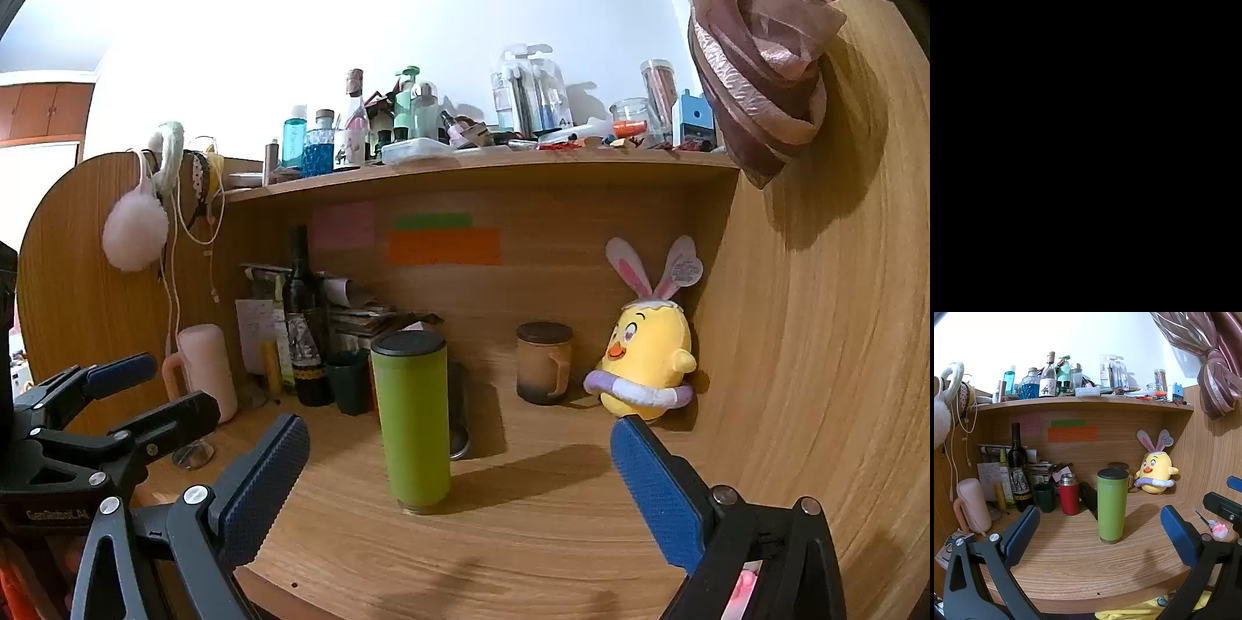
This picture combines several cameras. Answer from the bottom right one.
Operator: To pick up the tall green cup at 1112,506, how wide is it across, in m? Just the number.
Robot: 0.061
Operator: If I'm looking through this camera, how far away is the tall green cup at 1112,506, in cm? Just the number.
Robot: 29.0
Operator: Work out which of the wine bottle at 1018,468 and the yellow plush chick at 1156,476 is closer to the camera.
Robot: wine bottle
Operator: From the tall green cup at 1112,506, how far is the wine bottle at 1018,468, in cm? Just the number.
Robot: 30.3
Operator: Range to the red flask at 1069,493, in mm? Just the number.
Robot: 426
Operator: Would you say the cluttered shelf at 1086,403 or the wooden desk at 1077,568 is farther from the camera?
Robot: cluttered shelf
